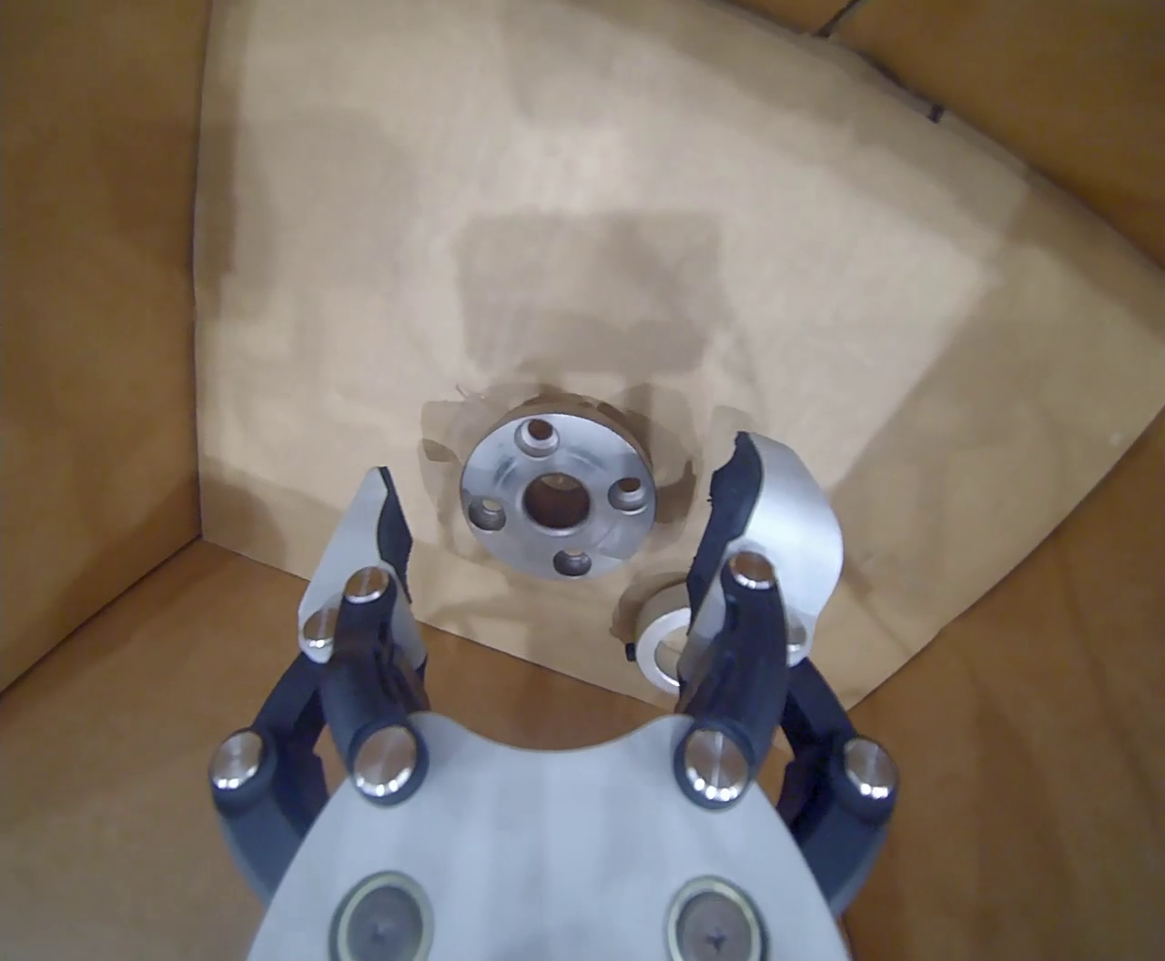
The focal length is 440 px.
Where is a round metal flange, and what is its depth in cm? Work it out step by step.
Location: (556, 489)
Edge pixels: (492, 429), (628, 557)
Apparent size = sqrt((628 - 492)^2 + (557 - 429)^2) = 187 px
Physical size ≈ 5.4 cm
Distance = focal length * physical size / apparent size = 440 * 5.4 / 187 = 12.7 cm
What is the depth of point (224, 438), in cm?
15.4
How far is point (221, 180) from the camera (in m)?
0.11
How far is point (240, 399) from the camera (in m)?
0.15
